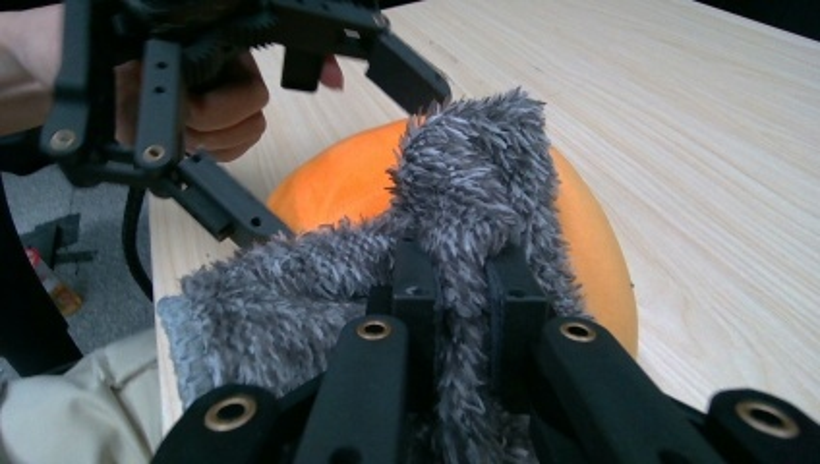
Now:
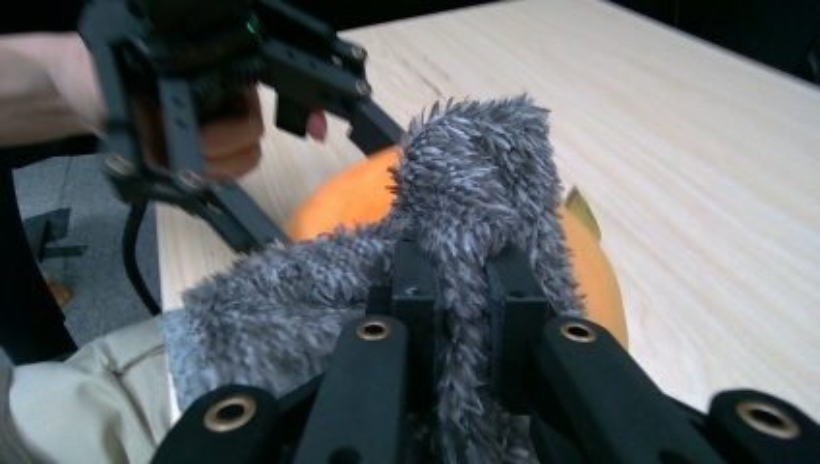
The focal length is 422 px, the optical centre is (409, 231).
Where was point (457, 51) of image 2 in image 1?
[463, 32]
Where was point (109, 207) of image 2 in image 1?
[118, 211]
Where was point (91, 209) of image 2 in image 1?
[101, 214]
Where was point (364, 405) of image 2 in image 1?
on the gripper
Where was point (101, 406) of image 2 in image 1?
[97, 425]
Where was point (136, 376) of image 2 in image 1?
[134, 391]
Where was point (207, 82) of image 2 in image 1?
moved
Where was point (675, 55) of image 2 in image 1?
[699, 25]
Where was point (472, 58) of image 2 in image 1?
[480, 40]
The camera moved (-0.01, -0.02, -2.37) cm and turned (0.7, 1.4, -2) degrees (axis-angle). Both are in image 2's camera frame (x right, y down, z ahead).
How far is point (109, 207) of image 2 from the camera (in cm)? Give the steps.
In image 1: (118, 211)
Lens distortion: small
Corrected for the turn = (118, 211) rotated by (-0.7, -1.4, 2) degrees = (104, 205)
Shift in x = 104 - 109 = -5 px, too small to triangulate
Depth ≈ 131.2 cm
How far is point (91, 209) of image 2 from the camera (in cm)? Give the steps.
In image 1: (101, 214)
Lens distortion: small
Corrected for the turn = (101, 214) rotated by (-0.7, -1.4, 2) degrees = (86, 208)
Shift in x = 86 - 91 = -5 px, too small to triangulate
Depth ≈ 130.9 cm
